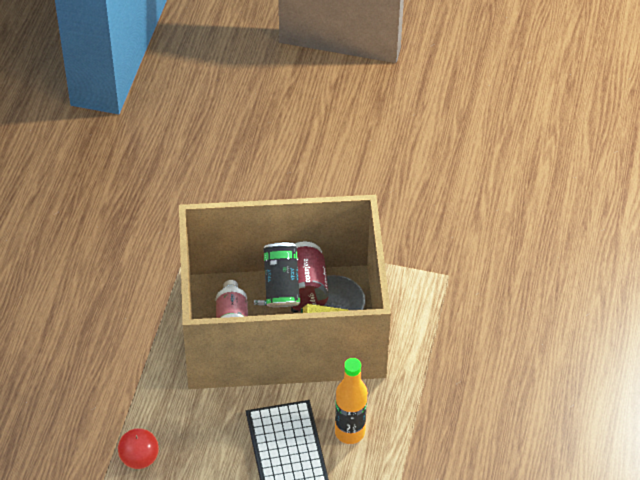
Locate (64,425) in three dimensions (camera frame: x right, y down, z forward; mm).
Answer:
(-634, 460, 4366)

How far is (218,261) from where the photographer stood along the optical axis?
12.090ft

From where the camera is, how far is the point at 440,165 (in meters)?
4.912

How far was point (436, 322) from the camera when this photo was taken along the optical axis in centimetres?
364.6

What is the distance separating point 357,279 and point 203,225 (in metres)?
0.357

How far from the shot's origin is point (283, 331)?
134.08 inches

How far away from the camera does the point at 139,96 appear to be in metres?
5.065

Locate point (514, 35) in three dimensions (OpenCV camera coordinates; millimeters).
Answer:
(579, -608, 5234)

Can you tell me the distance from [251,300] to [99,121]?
1.489 metres

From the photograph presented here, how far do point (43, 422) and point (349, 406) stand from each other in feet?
4.155

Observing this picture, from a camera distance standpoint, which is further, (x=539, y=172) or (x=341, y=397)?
(x=539, y=172)

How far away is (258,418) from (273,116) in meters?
1.697

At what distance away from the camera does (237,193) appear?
15.882 ft

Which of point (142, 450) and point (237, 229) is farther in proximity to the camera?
point (237, 229)

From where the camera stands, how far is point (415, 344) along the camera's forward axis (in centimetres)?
361.0

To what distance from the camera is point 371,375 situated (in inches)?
139.64

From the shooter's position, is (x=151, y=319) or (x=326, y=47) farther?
(x=326, y=47)
